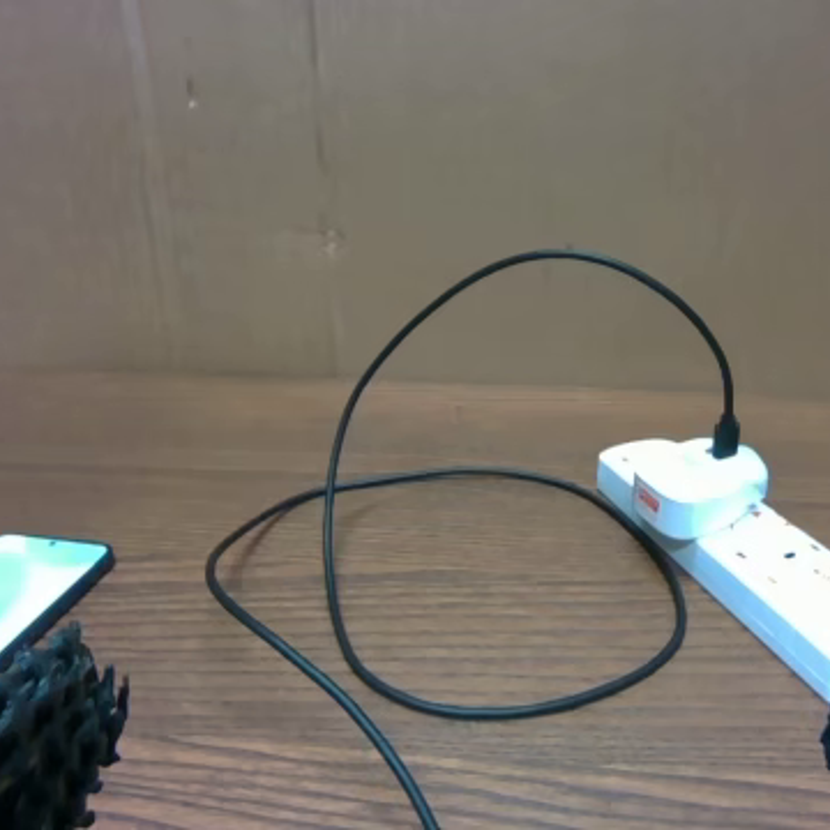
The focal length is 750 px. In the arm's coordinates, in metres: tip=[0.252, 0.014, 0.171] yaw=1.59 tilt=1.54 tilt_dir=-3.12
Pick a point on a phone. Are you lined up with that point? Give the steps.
Phone: at (1, 598)
Where the gripper would land if lowered straight down: below the picture
Offset right in the picture ≈ -0.248 m
Offset up in the picture ≈ 0.221 m
Picture right, in the arm's axes = (cos(yaw), sin(yaw)) = (cos(1.59), sin(1.59)) = (-0.019, 1.000)
Picture up, in the arm's axes = (-sin(yaw), cos(yaw)) = (-1.000, -0.019)
Move = offset right × picture right + offset up × picture up = -0.248 × (-0.019, 1.000) + 0.221 × (-1.000, -0.019) = (-0.216, -0.252) m
Goal = tip + move = (0.252, 0.014) + (-0.216, -0.252) = (0.036, -0.238) m
Distance to move = √((-0.216)² + (-0.252)²) = 0.332 m
Lined up (within 0.02 m)? 0.332 ≥ 0.02, so no
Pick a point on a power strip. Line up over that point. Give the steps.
Power strip: at (815, 609)
Where the gripper would land if lowered straight down: below the picture
Offset right in the picture ≈ 0.147 m
Offset up in the picture ≈ 0.197 m
Picture right, in the arm's axes = (cos(yaw), sin(yaw)) = (cos(1.59), sin(1.59)) = (-0.019, 1.000)
Picture up, in the arm's axes = (-sin(yaw), cos(yaw)) = (-1.000, -0.019)
Move = offset right × picture right + offset up × picture up = 0.147 × (-0.019, 1.000) + 0.197 × (-1.000, -0.019) = (-0.200, 0.143) m
Goal = tip + move = (0.252, 0.014) + (-0.200, 0.143) = (0.052, 0.157) m
Distance to move = √((-0.200)² + 0.143²) = 0.246 m
Already lined up (within 0.02 m)? 0.246 ≥ 0.02, so no
